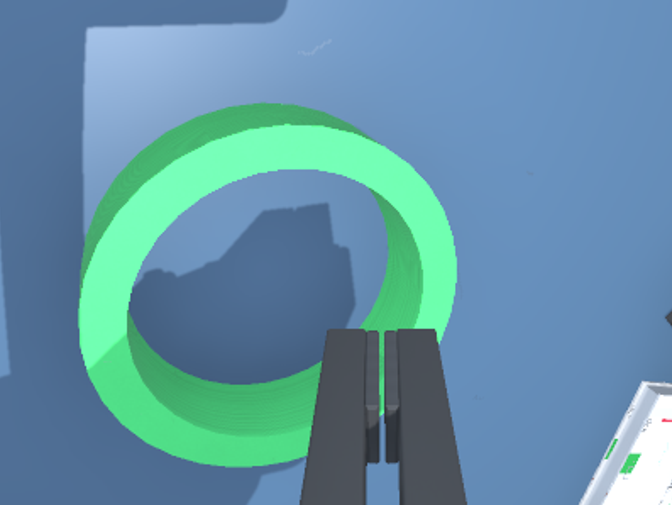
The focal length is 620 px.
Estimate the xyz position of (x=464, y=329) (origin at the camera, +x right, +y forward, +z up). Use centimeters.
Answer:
(4.4, 21.3, -2.6)

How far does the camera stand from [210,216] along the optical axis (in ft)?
0.547

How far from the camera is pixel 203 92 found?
0.502ft

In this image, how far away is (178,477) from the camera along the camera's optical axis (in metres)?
0.199

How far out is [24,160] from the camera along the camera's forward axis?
147 millimetres

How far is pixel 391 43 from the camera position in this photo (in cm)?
16.3

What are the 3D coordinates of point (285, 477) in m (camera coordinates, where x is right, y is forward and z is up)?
(-0.017, 0.213, -0.076)

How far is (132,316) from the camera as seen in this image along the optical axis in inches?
6.74

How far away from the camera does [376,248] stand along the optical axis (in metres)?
0.188

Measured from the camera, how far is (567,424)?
9.95 inches

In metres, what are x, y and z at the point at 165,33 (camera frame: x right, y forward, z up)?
(-0.039, 0.145, 0.051)

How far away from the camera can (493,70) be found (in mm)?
176
